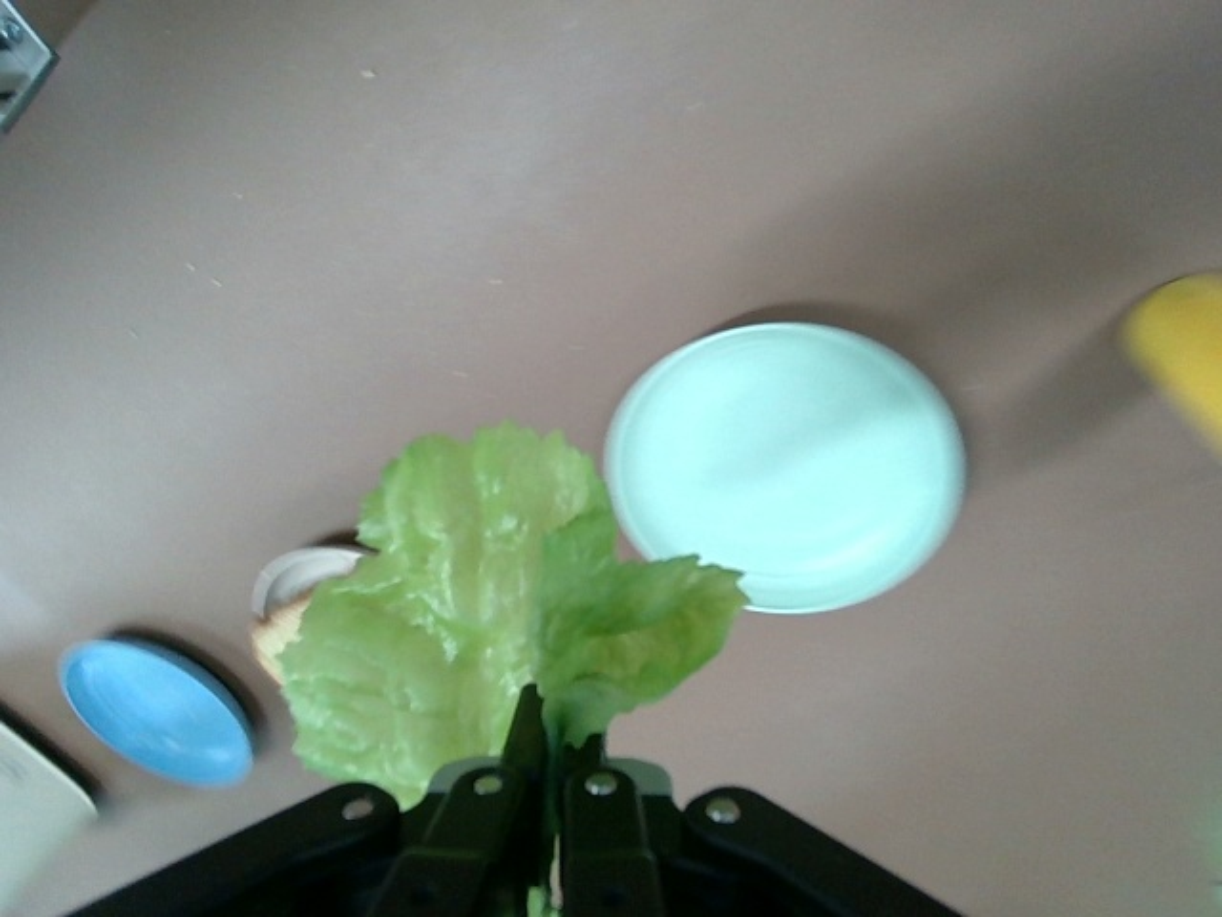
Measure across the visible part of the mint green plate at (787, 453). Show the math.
Actual span ≈ 20.1 cm
Edges: (632, 387), (943, 538)
Apparent span = √((943 − 632)² + (538 − 387)²) = 346 px
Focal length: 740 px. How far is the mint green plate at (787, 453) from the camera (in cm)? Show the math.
Distance from the camera = focal length × actual span ÷ apparent span = 740 × 20.1 ÷ 346 = 43.0 cm
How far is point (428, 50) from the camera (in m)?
0.377
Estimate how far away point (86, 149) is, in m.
0.451
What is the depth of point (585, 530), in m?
0.160
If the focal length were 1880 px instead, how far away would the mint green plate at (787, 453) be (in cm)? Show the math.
Distance from the camera = focal length × actual span ÷ apparent span = 1880 × 20.1 ÷ 346 = 109.2 cm
